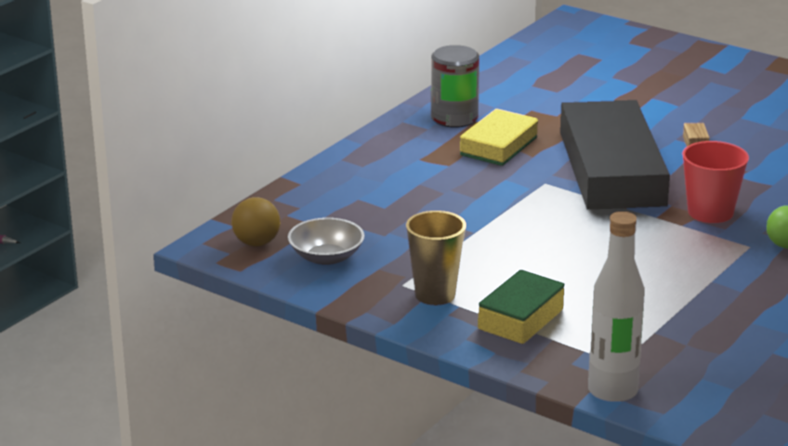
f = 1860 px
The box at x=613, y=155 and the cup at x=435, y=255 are 0.43 m apart.
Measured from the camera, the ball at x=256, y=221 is 2.50 m away.
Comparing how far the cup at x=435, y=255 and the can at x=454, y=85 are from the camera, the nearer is the cup.
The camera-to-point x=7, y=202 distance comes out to 3.69 m.
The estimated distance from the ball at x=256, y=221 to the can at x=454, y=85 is 0.48 m.
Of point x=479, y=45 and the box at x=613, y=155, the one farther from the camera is point x=479, y=45.
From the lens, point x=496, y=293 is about 2.35 m away.
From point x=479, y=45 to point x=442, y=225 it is 0.88 m.
